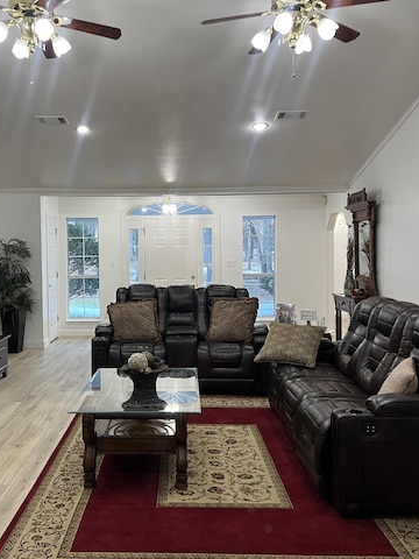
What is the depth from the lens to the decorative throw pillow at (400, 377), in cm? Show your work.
Edge pixels: (380, 387), (417, 387)
Actual size parallel to the image plane ≈ 21.0 cm
Size in the image = 417 − 380 = 37 px
Focal length ≈ 510 px
Depth = focal length × actual size / size in the image = 510 × 21.0 / 37 = 289.5 cm
